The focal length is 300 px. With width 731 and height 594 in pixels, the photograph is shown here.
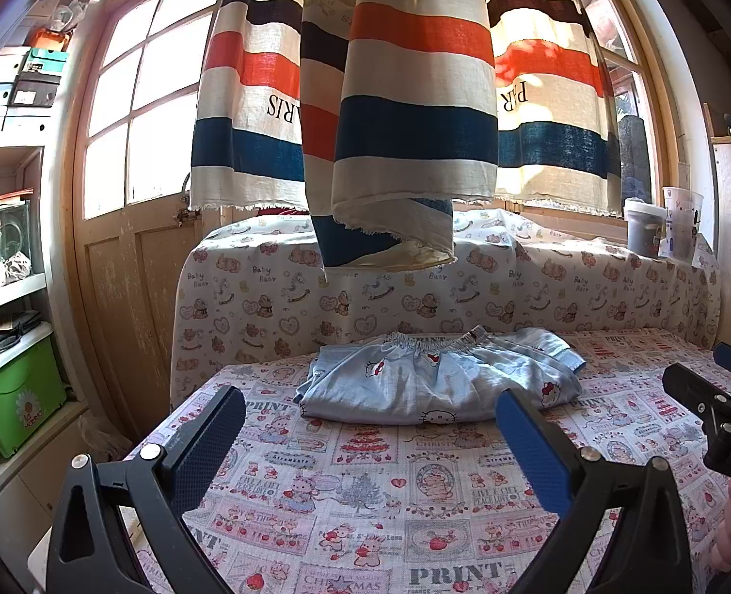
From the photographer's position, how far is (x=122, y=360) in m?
0.762

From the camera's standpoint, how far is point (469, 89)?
270mm

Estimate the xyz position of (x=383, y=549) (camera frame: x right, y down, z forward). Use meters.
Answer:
(0.010, 0.151, 0.131)

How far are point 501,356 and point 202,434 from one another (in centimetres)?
30.7

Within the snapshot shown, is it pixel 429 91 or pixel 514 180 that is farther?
pixel 514 180

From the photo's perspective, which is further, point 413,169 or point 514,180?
point 514,180

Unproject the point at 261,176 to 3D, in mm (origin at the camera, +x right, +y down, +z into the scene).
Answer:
(-153, -178, 395)

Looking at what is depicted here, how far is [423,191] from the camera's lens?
299mm

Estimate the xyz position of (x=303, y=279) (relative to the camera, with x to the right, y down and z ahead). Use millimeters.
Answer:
(-93, -26, 441)

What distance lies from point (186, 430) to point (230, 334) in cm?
44.9

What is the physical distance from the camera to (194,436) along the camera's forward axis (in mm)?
68

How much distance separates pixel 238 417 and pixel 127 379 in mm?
1087

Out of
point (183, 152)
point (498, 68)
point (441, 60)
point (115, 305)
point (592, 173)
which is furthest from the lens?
point (115, 305)

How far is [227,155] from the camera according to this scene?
32.0cm

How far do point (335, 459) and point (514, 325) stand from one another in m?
0.350

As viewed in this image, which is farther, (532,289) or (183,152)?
(183,152)

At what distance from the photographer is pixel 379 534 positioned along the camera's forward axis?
143 mm

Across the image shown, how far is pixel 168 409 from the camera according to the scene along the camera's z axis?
0.784 m

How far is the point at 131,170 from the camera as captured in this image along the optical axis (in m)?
0.602

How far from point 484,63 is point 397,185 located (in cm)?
21.6

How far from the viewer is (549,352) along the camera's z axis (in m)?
0.304

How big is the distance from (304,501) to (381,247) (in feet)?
0.934

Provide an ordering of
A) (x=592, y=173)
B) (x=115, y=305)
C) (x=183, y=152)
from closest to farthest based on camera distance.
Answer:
1. (x=592, y=173)
2. (x=183, y=152)
3. (x=115, y=305)
